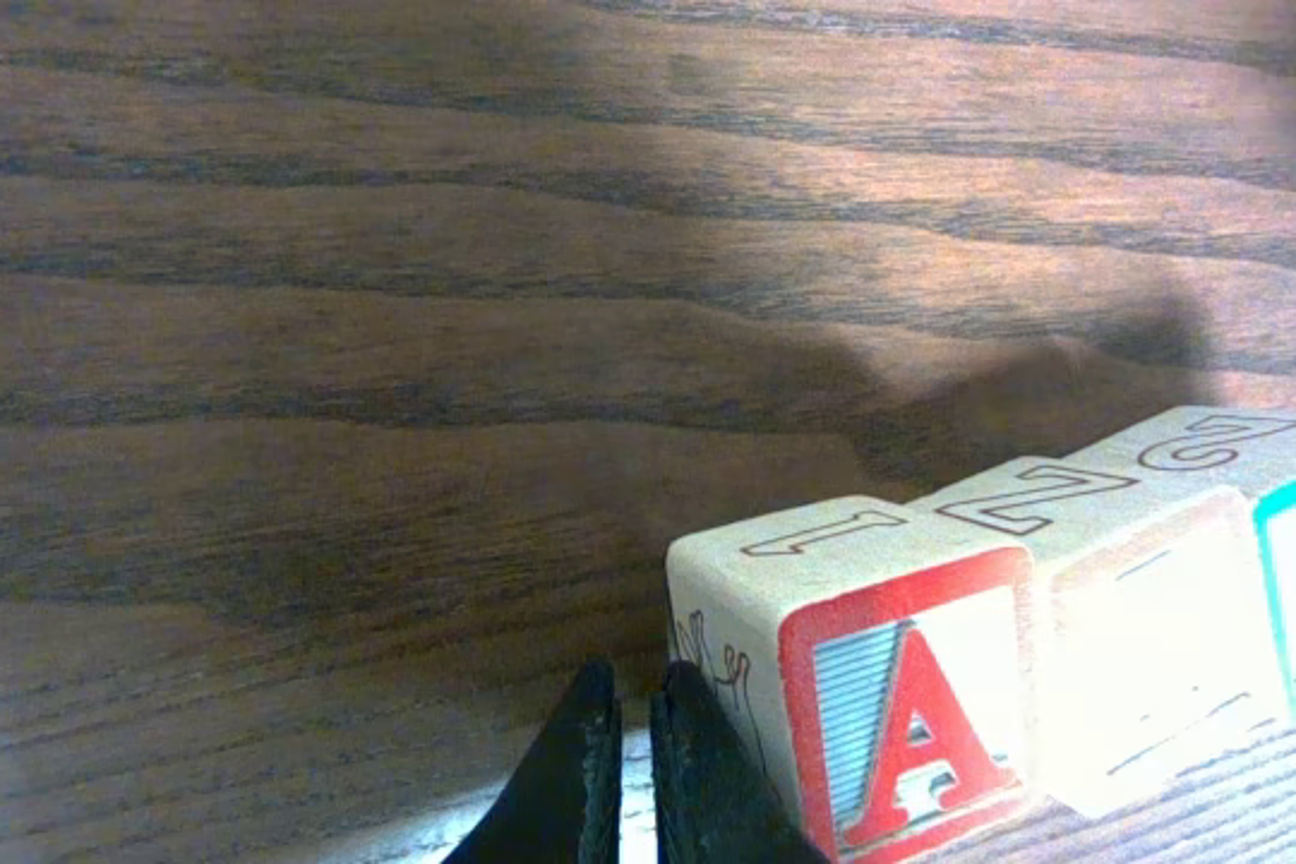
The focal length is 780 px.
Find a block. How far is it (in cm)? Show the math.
Location: (846, 598)
Edges: (711, 680), (1021, 680)
Size in pixels = 1021 - 711 = 310 px
Actual size ≈ 3.1 cm
Distance from the camera = focal length · actual size / size in pixels = 780 · 3.1 / 310 = 7.8 cm
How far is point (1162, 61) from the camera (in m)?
0.115
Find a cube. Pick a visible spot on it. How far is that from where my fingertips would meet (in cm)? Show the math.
Where the fingertips would meet: pixel (622, 709), depth ≈ 9.5 cm
Cube: pixel (1155, 682), depth ≈ 8.4 cm
Forward = object depth - fingertip depth = 8.4 - 9.5 = -1.1 cm
Right of the fingertips ≈ 5.8 cm
Down from the fingertips ≈ -0.7 cm
Total distance = √(forward² + right² + down²) = √((-1.1)² + 5.8² + (-0.7)²) = 5.9 cm
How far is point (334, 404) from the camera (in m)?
0.085
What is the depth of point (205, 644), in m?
0.083
